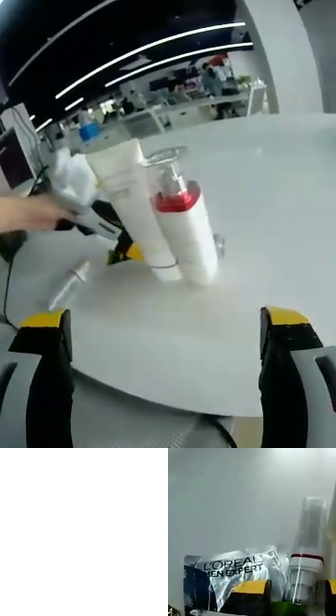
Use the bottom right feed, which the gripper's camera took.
Q1. depth check: the round white table seen at x=207, y=484 vs the spot at x=265, y=573, which is farther
A1. The round white table seen at x=207, y=484 is the farther one.

Q2. Depth comparison between the spot at x=269, y=464 and the dark green packet seen at x=284, y=614: which is farther?
A2. I think the spot at x=269, y=464.

Q3. Quick one: depth of the spot at x=300, y=535?
A3. Somewhere near 5.3 inches.

Q4. Measure the straight-line distance from the dark green packet seen at x=284, y=614 to the round white table seen at x=207, y=484.
A4. 10.4 inches

